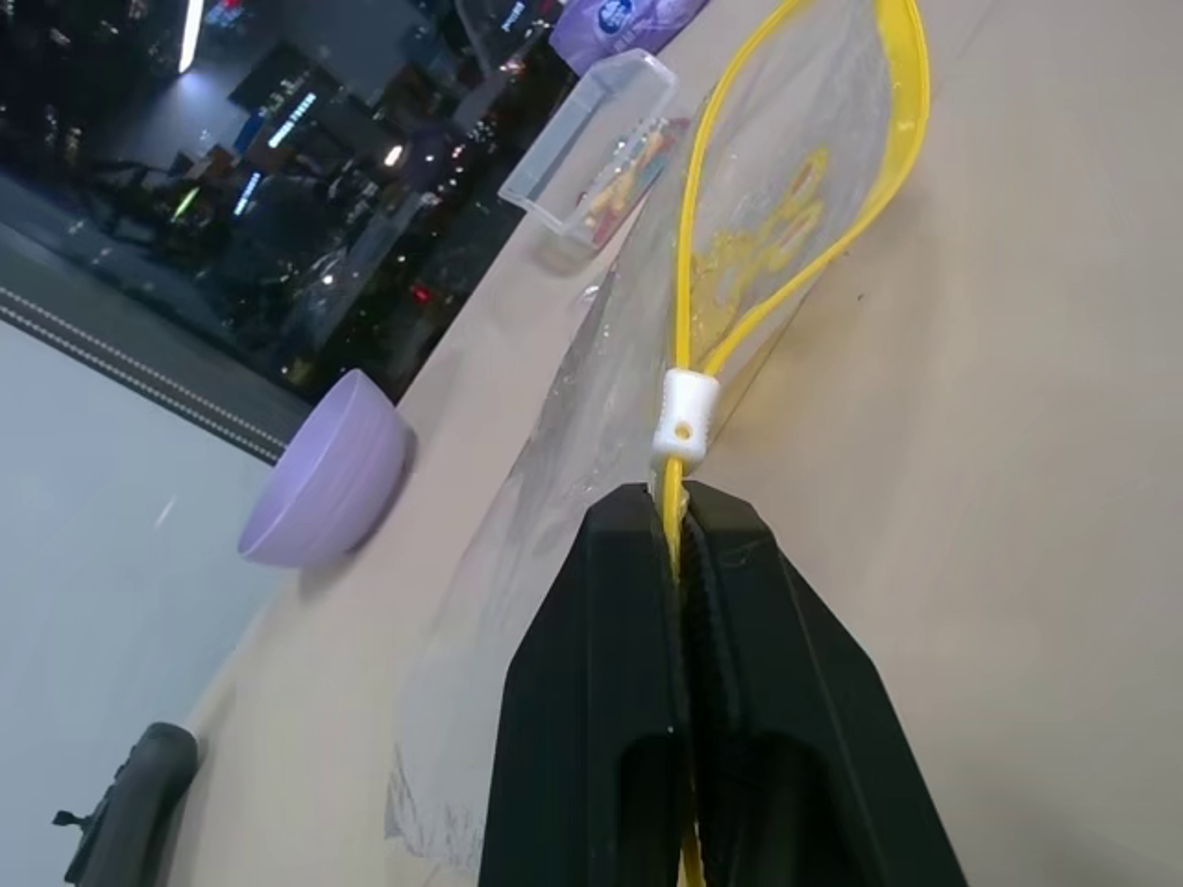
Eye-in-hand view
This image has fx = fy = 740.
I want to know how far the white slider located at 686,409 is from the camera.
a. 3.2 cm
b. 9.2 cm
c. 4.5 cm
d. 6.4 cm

b

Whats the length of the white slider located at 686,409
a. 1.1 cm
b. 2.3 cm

a

